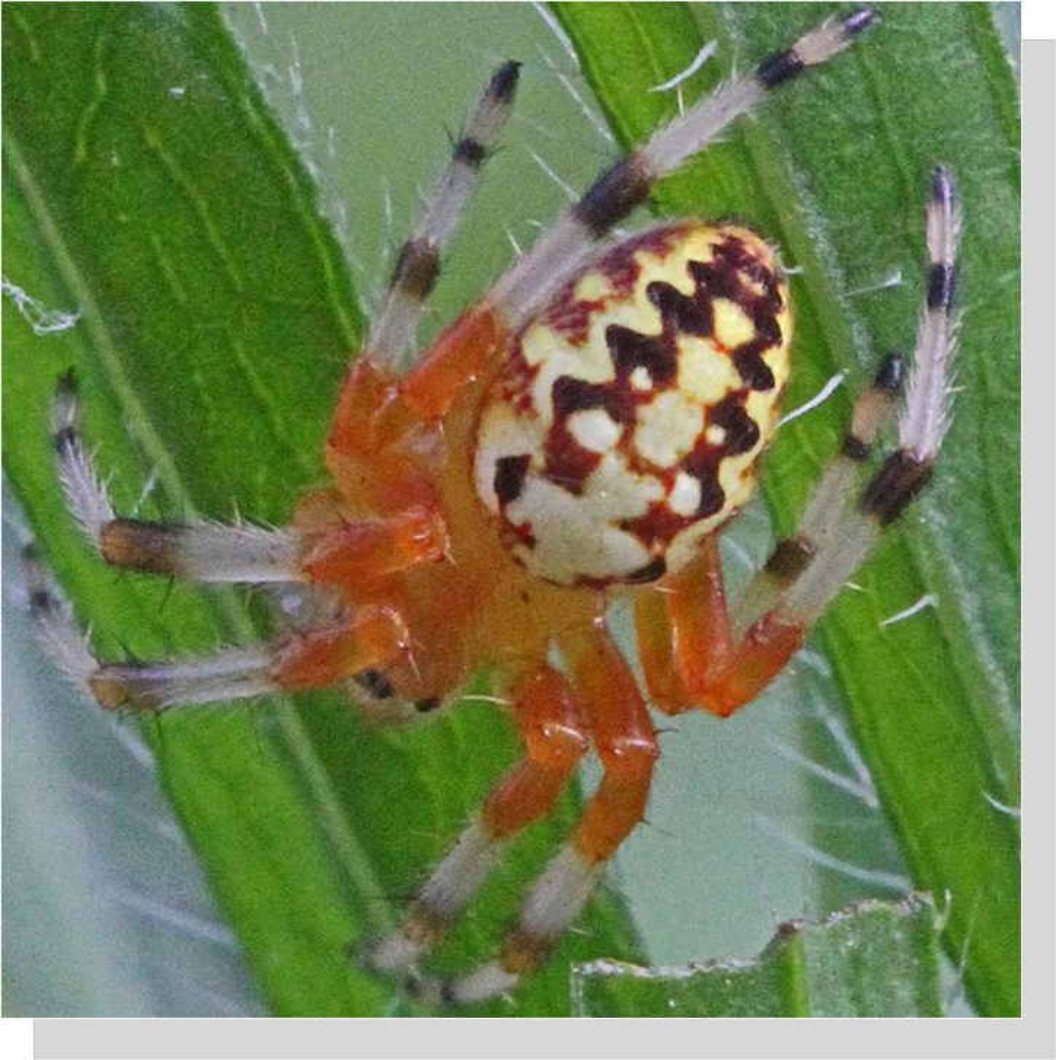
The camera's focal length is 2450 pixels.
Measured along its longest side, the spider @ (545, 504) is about 0.024 m.
